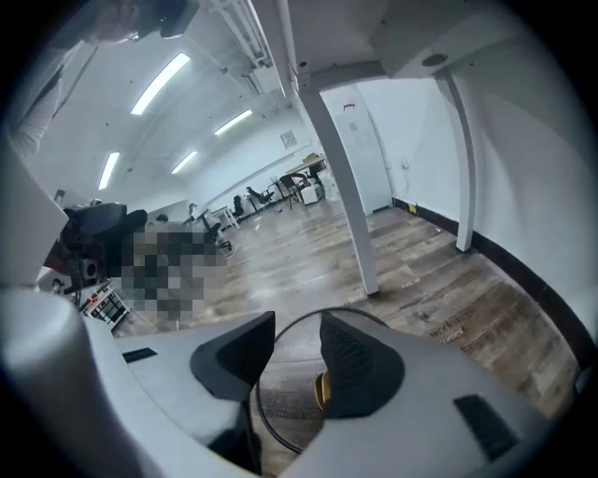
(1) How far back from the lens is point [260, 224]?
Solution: 2.90 meters
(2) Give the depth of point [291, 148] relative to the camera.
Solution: 4.45 meters
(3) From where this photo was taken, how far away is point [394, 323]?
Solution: 0.38 meters
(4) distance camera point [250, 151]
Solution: 4.43 meters
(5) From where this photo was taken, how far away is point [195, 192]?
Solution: 5.03 meters
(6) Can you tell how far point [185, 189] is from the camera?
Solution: 4.91 meters
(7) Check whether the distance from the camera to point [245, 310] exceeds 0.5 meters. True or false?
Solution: true
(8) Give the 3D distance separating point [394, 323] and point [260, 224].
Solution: 2.86 meters
